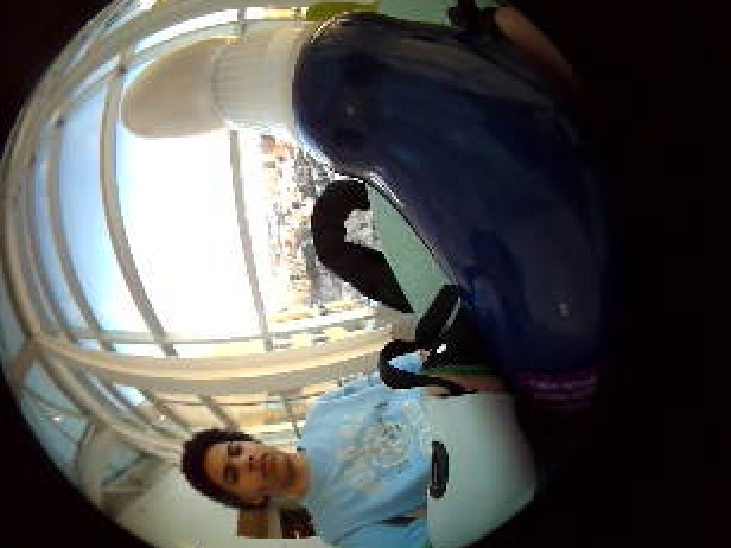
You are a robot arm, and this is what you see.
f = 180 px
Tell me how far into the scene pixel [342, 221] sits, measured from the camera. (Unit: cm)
75.6 centimetres.

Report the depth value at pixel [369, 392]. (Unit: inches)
19.1 inches.

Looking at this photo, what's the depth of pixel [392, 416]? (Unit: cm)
39.5 centimetres.

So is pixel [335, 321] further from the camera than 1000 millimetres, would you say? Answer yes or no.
Yes.

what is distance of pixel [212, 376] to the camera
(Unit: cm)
110.1 centimetres.

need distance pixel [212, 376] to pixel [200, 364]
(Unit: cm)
24.4 centimetres.

